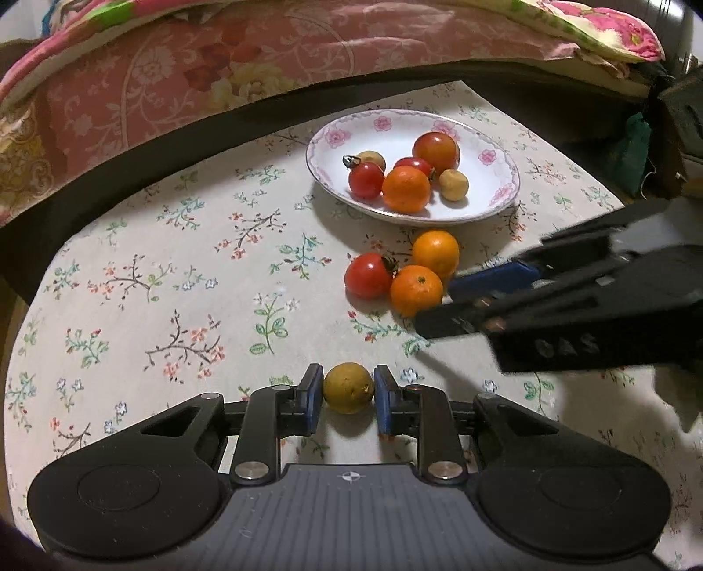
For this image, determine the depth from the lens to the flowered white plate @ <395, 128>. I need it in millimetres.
It's about 308 mm away.
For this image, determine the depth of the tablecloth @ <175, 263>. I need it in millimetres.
It's about 224 mm away.
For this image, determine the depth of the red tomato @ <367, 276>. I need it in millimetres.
It's about 189 mm away.
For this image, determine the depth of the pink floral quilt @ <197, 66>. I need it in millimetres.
It's about 228 mm away.
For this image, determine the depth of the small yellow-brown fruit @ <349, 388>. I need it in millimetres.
It's about 144 mm away.
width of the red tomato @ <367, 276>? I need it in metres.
That'd be about 0.029 m.
